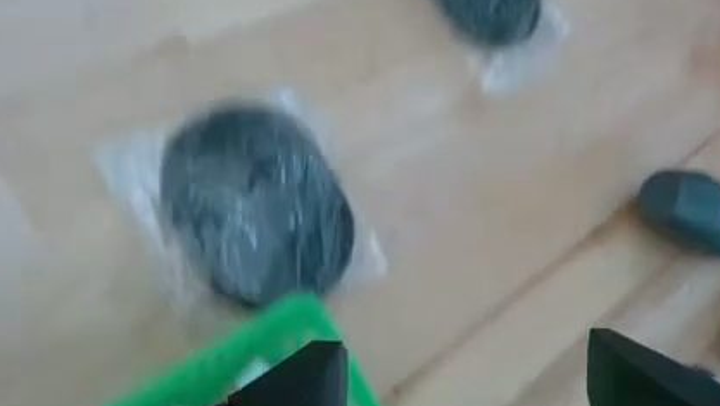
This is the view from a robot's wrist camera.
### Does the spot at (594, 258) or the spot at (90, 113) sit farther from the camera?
The spot at (594, 258)

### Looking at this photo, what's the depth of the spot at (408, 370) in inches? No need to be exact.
About 11 in

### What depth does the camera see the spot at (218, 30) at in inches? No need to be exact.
About 11 in

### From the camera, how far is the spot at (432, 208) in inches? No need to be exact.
About 12 in

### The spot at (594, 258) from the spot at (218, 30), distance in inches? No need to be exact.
About 10 in

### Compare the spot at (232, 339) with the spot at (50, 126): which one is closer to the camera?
The spot at (232, 339)

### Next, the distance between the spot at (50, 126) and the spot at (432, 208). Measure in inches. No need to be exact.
About 7 in

